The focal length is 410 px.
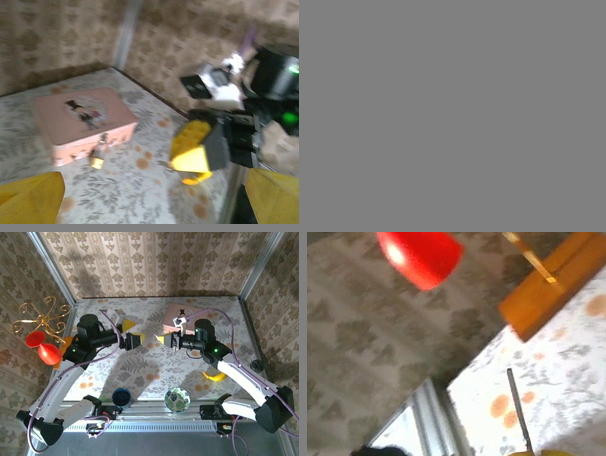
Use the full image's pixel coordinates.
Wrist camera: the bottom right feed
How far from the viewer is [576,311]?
58.7cm

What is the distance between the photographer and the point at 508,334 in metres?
0.690

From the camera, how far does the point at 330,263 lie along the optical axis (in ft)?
2.240

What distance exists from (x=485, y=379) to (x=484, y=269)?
20.8cm

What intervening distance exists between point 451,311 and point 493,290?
0.290ft

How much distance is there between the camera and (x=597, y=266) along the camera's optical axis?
1.952 ft

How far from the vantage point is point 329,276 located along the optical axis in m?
0.692

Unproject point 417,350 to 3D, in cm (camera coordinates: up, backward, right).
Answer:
(-1.1, -78.5, -7.0)

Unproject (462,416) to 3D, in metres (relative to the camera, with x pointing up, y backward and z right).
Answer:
(-0.113, -0.652, 0.012)

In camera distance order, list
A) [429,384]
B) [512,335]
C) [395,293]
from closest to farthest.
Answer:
[512,335], [395,293], [429,384]

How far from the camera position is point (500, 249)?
0.732 metres

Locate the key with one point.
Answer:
[520, 412]

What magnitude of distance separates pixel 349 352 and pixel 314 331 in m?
0.066

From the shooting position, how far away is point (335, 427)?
81.7cm

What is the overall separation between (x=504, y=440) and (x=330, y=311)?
0.367m

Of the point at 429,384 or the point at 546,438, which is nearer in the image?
the point at 546,438

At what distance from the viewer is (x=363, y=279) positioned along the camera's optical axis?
0.705 metres

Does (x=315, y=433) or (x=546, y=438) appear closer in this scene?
(x=546, y=438)
